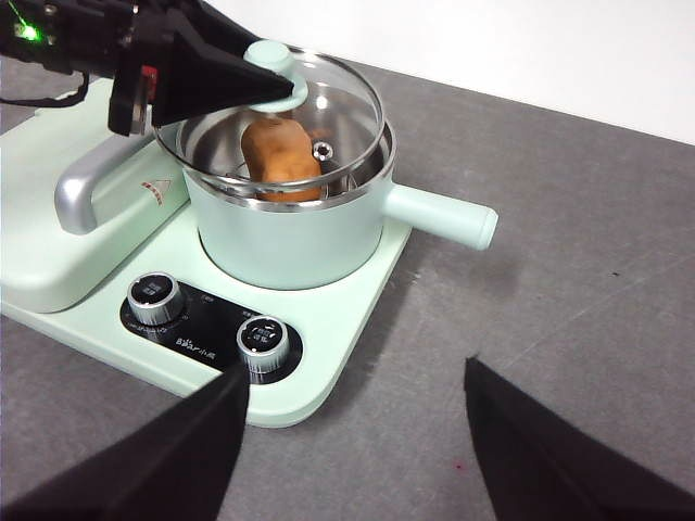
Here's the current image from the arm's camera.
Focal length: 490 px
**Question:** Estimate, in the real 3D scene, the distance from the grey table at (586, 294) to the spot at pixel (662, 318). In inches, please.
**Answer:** 2.7

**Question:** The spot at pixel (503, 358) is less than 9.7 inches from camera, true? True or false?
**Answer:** false

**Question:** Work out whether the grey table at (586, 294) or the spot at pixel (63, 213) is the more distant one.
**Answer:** grey table at (586, 294)

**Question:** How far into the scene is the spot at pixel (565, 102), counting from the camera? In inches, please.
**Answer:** 27.6

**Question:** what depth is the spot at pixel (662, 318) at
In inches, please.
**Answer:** 17.9

